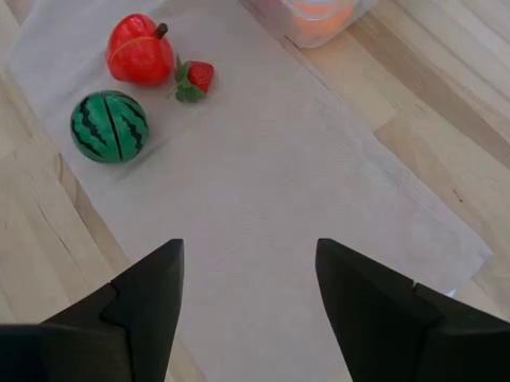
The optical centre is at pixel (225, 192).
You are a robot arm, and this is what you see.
- Give the coordinates of the toy watermelon relative to where the fingertips meet when the gripper is closed, in cm, camera axes x right, y down, z forward.
= (-9.9, -7.4, 15.9)
